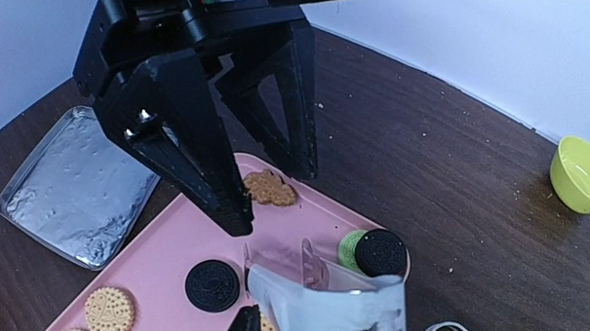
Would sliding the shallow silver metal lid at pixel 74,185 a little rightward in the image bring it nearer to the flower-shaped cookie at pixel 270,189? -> yes
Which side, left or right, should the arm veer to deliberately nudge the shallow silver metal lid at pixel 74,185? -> left
